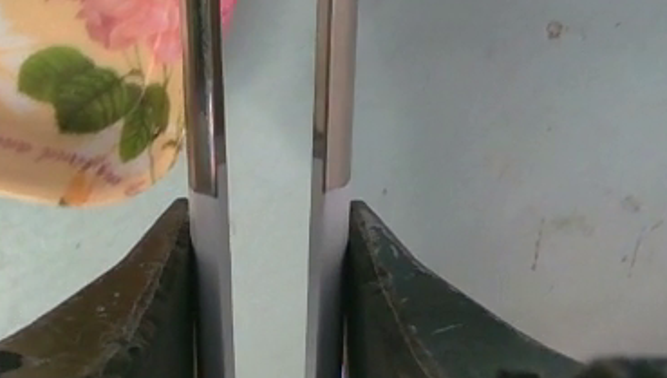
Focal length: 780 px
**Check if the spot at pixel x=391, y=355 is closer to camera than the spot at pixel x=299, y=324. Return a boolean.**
True

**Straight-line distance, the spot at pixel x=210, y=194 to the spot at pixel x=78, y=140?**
6.0 cm.

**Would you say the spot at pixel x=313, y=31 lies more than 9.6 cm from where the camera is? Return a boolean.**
True

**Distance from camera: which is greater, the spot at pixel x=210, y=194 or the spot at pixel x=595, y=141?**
The spot at pixel x=595, y=141.

